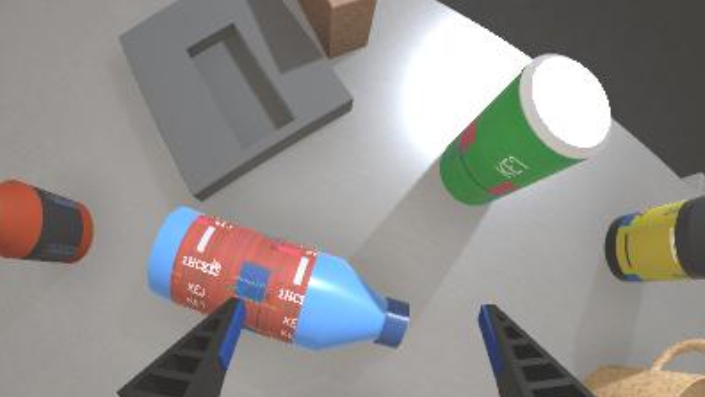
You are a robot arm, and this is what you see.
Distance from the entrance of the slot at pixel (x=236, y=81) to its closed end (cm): 1.4
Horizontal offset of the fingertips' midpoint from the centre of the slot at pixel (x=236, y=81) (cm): 16.4
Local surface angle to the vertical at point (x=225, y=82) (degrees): 90
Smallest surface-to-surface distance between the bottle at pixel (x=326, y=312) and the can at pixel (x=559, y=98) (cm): 8.2
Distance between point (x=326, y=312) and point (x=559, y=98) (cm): 15.6
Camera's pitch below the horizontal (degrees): 78
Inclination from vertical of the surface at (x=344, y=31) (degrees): 0
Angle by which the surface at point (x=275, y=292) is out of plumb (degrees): 90
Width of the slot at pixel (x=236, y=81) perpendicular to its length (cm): 4.2
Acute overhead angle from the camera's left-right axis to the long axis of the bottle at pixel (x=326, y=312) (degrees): 17
